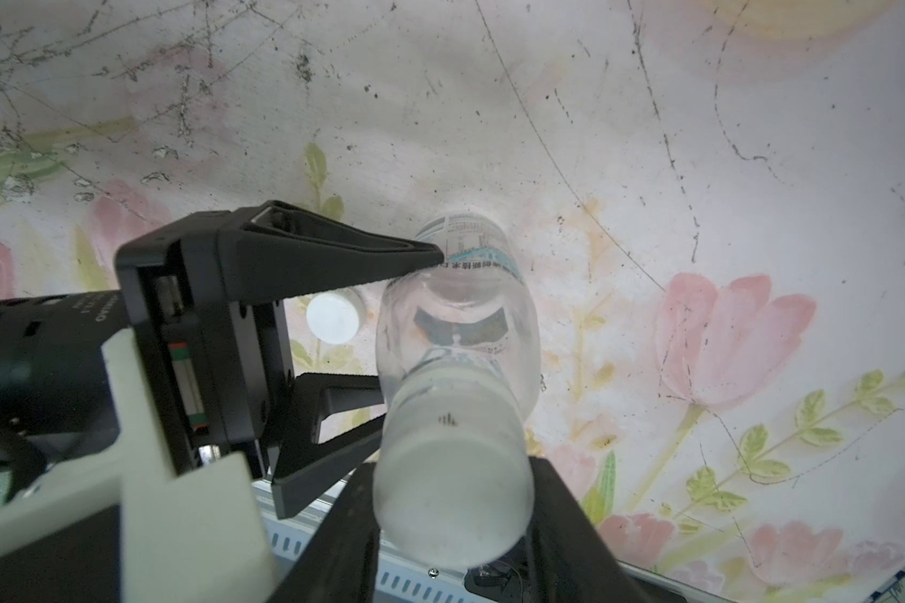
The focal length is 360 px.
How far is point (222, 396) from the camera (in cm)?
12.1
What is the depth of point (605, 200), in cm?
23.0
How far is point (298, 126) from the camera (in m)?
0.229
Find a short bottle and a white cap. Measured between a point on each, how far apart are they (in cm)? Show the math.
Short bottle: pixel (467, 510), depth ≈ 8.3 cm
White cap: pixel (334, 309), depth ≈ 25.5 cm
Gap across the image ≈ 9.0 cm
Depth gap = 25.5 − 8.3 = 17.2 cm
Straight-line distance = √(gap across the image² + depth gap²) = √(9.0² + 17.2²) = 19.4 cm
